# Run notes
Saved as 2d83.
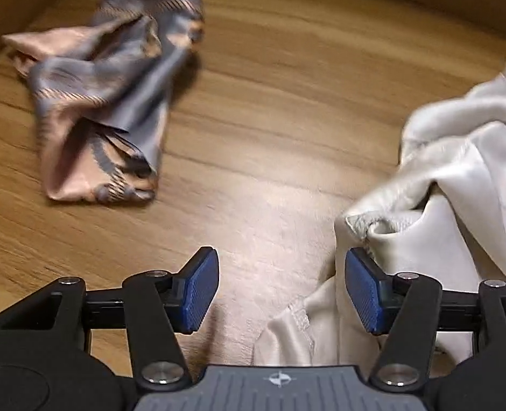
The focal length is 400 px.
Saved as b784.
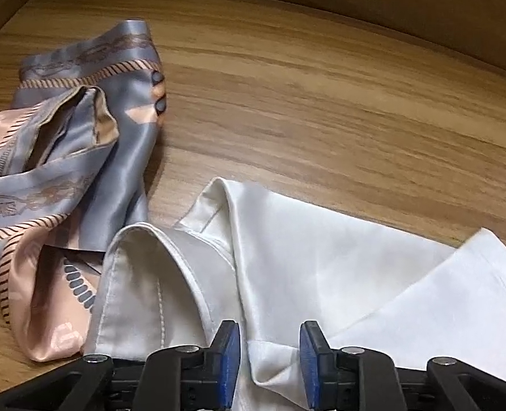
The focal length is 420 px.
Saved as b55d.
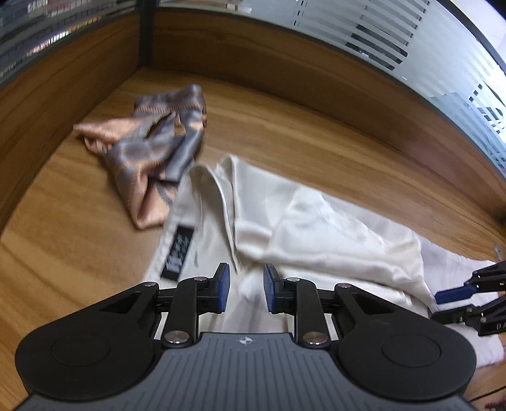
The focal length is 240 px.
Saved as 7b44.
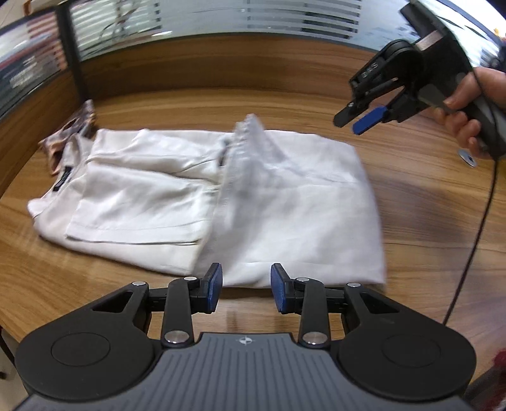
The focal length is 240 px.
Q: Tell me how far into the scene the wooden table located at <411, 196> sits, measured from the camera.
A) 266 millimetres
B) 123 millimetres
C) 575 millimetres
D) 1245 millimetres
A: A
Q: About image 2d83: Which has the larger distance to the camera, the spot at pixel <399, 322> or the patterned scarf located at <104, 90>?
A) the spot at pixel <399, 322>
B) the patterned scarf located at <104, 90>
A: B
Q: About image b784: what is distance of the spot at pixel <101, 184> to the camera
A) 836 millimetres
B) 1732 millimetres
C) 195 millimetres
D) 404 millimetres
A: C
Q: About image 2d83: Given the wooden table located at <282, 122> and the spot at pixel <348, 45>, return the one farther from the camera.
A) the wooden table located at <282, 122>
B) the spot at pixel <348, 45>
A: B
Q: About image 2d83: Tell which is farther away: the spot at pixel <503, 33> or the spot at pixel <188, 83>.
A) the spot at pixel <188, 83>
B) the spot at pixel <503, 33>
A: B
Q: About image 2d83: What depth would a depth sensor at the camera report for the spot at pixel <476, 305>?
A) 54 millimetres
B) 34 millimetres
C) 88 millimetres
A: C
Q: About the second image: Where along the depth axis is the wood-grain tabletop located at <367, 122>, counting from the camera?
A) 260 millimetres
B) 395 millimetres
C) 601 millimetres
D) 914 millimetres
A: A
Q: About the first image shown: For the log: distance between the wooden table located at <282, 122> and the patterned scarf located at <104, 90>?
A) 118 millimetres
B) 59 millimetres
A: A
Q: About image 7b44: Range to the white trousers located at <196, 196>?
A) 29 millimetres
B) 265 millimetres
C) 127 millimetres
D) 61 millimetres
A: B
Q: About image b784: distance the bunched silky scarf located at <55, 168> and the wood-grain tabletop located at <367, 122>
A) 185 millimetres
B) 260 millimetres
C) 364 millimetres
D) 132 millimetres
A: A
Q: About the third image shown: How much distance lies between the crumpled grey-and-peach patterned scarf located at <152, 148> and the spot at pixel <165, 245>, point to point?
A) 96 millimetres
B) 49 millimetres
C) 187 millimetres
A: A
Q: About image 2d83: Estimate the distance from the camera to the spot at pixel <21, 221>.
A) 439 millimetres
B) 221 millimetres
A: B
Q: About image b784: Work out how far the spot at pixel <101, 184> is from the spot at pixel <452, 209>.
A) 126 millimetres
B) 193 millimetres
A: B
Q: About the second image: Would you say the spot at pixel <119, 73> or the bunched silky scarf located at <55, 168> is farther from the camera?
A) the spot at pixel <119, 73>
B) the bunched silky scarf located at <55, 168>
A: A
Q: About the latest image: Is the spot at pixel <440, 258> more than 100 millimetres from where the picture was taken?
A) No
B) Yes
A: B
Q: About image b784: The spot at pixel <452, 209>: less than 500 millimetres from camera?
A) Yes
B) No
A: A
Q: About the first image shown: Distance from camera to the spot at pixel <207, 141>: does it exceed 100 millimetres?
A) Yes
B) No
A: A
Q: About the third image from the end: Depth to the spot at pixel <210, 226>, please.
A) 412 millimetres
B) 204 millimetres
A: B
